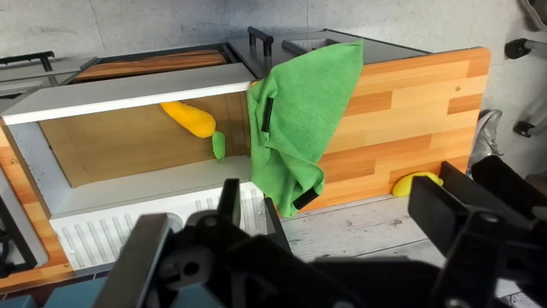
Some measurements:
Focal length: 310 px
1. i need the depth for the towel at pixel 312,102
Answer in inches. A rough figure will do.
Around 18 in.
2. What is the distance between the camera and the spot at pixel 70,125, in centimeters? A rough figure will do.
The spot at pixel 70,125 sits about 50 cm away.
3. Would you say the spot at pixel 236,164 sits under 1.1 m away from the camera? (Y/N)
Y
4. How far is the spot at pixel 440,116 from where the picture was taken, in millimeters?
535 mm or so.
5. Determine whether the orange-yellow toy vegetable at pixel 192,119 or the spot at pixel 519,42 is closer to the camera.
the orange-yellow toy vegetable at pixel 192,119
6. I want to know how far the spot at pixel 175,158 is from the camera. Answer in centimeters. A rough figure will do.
The depth is 58 cm.
